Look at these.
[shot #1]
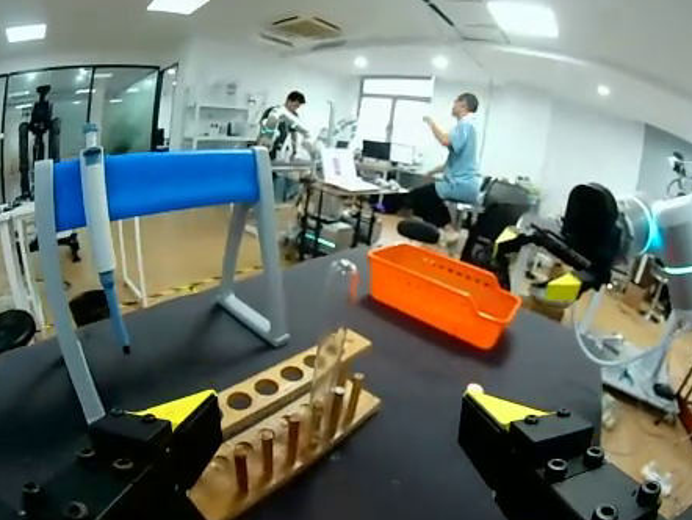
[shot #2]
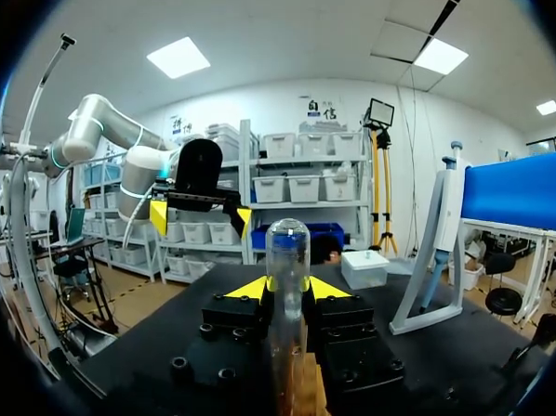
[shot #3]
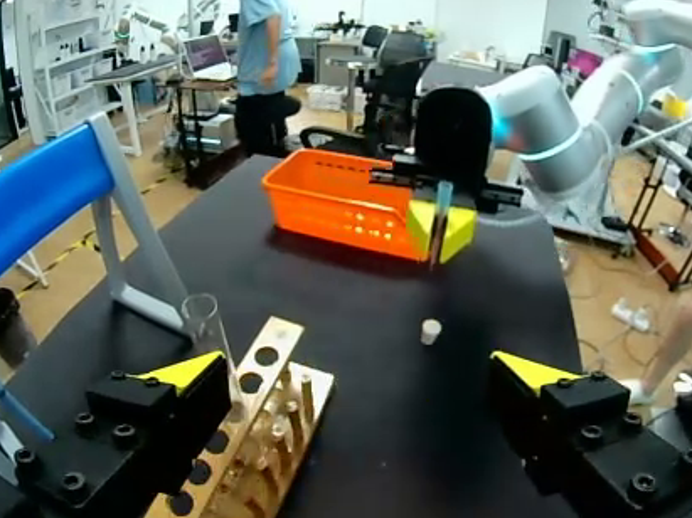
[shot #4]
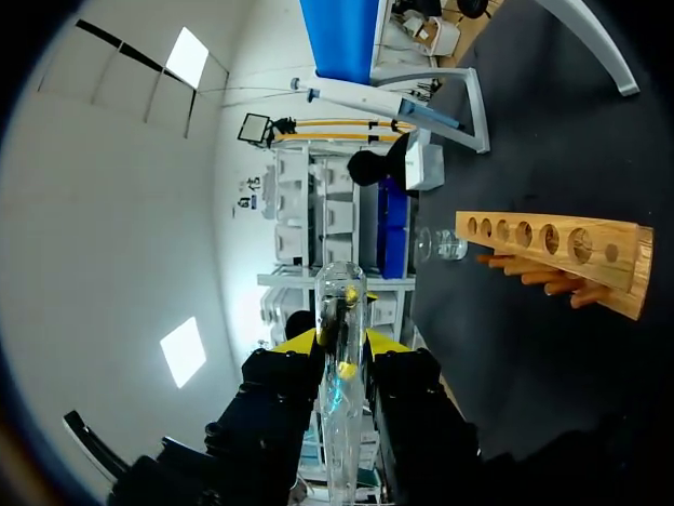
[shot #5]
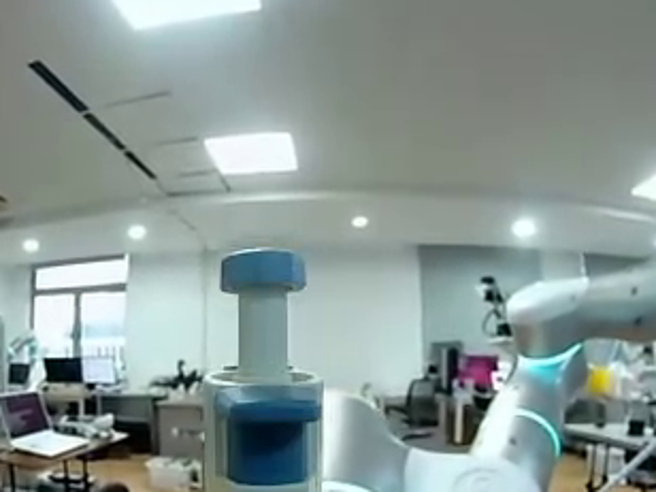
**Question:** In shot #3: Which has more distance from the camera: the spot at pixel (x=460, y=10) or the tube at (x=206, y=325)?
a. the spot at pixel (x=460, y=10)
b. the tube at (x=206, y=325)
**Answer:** a.

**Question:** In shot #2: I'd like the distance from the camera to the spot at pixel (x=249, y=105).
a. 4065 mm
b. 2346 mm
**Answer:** b.

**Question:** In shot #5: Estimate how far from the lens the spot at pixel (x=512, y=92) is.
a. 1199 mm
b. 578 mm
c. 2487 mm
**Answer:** c.

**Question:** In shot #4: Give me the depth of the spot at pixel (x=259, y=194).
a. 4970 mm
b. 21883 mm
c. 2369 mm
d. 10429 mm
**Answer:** c.

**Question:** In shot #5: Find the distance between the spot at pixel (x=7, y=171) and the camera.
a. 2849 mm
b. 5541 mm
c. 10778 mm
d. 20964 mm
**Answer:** a.

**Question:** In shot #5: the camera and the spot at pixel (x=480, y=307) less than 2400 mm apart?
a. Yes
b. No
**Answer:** b.

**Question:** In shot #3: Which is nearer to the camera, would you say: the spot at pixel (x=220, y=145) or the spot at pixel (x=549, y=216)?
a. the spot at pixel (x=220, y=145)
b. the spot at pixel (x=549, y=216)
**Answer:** b.

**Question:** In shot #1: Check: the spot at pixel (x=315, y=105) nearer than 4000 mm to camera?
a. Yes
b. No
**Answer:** b.

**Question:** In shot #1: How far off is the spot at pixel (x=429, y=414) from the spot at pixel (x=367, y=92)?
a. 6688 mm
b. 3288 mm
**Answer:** a.

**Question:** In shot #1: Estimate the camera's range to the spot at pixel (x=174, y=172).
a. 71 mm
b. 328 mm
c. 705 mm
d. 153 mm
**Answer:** b.

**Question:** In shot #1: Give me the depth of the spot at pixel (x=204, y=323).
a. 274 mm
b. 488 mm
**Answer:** b.

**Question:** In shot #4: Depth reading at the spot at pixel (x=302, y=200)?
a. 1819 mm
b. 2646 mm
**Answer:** a.

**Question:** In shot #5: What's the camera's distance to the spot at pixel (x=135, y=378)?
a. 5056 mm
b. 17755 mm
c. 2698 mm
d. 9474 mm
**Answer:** a.

